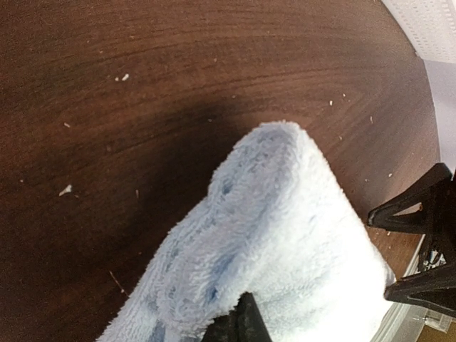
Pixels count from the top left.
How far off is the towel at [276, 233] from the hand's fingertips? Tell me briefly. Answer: The distance from the fingertips to the towel at [276, 233] is 4.1 cm.
